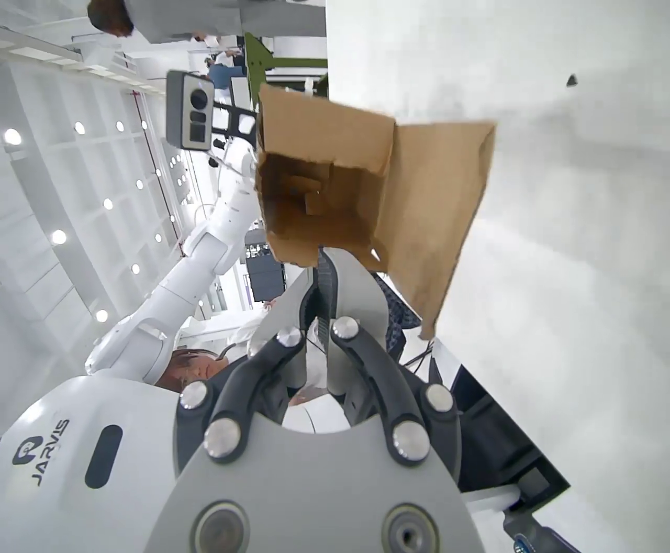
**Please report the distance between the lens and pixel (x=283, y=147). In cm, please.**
Approx. 13.7 cm.

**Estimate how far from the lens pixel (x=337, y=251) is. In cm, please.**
Approx. 11.2 cm.

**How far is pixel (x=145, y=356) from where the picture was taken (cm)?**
Approx. 45.4 cm.

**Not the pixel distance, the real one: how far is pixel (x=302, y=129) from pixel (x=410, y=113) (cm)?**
Approx. 25.7 cm.

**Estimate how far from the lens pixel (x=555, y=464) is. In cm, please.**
Approx. 21.1 cm.

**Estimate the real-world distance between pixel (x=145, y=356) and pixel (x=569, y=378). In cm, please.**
Approx. 61.9 cm.

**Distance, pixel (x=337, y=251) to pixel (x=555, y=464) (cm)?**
Approx. 30.1 cm.

